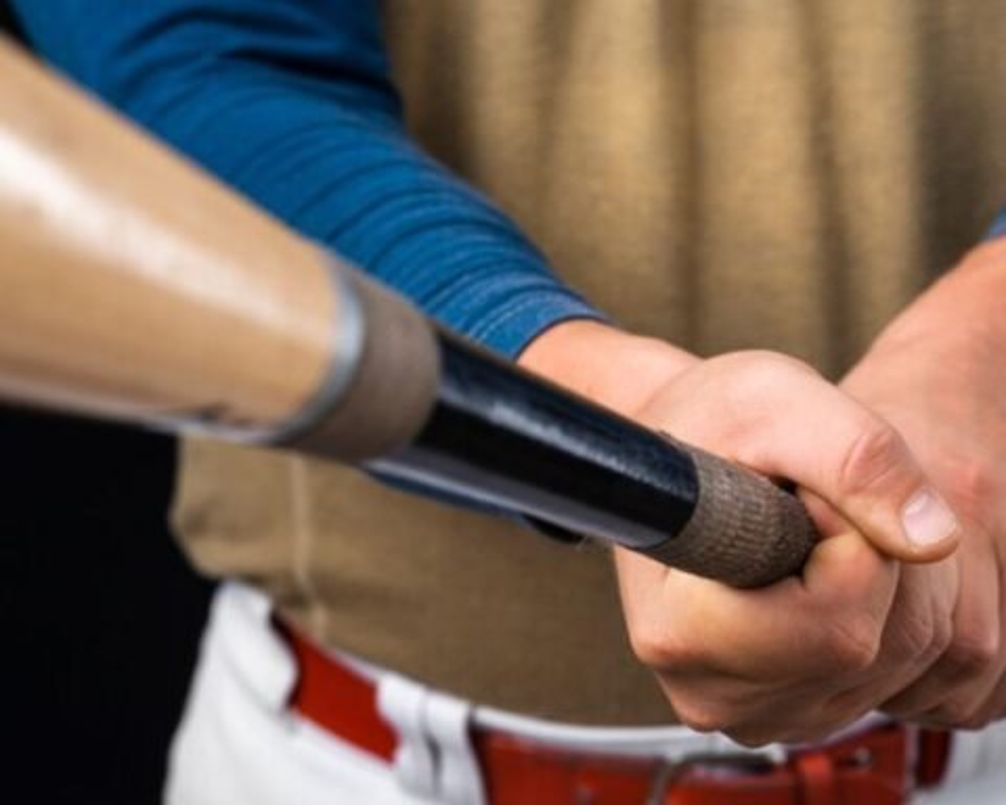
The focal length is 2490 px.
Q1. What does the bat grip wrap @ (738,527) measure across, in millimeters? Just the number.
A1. 30

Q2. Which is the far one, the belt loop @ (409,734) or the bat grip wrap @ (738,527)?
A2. belt loop

